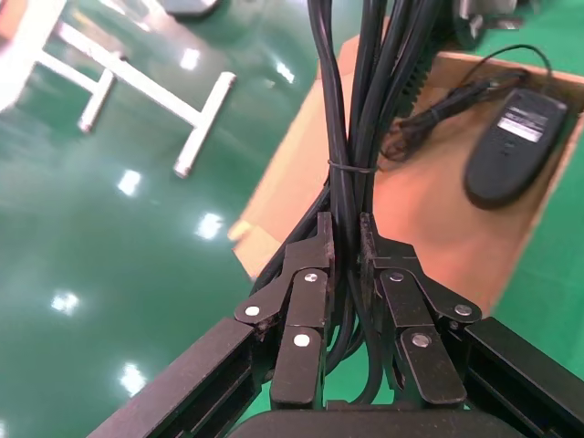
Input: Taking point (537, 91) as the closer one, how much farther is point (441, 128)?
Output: 66 millimeters
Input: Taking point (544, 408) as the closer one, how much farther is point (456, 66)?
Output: 294 millimeters
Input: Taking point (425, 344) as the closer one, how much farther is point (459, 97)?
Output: 277 millimeters
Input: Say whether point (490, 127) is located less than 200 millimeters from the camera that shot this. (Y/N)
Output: N
